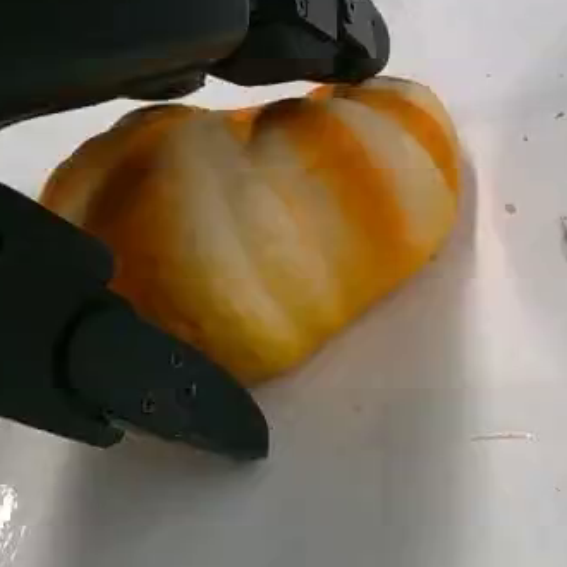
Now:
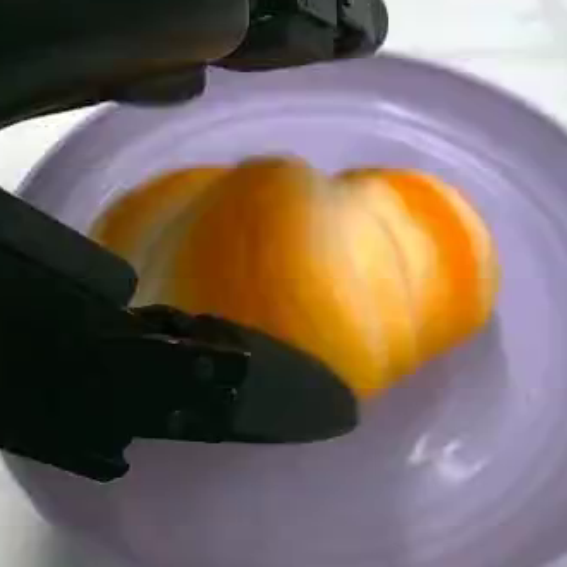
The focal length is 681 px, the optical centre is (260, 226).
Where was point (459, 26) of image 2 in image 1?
out of view
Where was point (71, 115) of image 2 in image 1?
[564, 8]
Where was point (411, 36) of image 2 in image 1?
out of view
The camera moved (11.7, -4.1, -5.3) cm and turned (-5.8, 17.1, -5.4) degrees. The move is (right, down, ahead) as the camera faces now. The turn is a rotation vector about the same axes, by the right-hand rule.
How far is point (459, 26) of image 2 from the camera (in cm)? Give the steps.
Match in image 1: out of view, so can't triangulate
Depth by eye ≈ 31.0 cm
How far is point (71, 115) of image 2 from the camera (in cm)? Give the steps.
Match in image 1: (564, 8)
Lens distortion: small
Corrected for the turn = (564, 8) rotated by (5.8, -17.1, 5.4) degrees = (370, -29)
Disparity in x = 370 − 71 = 299 px
Pixels from centre = 370 − 260 = 110 px
Depth = (focal length × move right − pixels from centre × move ahead) ÷ disparity = (681 × 11.7 − 110 × (-5.3)) ÷ 299 = (7967.7 − (-583)) ÷ 299 = 8550.7 ÷ 299 = 28.6 cm
